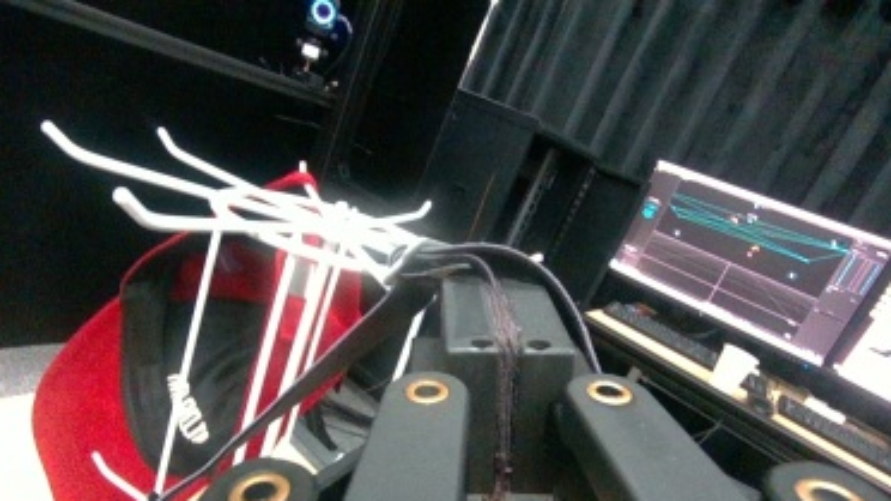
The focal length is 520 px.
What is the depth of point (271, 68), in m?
1.450
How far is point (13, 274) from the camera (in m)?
1.263
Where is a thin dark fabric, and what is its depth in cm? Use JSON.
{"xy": [772, 92], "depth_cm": 169.8}
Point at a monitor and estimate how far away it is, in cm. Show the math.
Location: (765, 264)
Endpoints: (723, 321), (778, 202)
Size in pixels = √((778 - 723)² + (321 - 202)²) = 131 px
Actual size ≈ 34.1 cm
Depth = focal length × actual size / size in pixels = 520 × 34.1 / 131 = 135.4 cm
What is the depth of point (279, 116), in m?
1.544
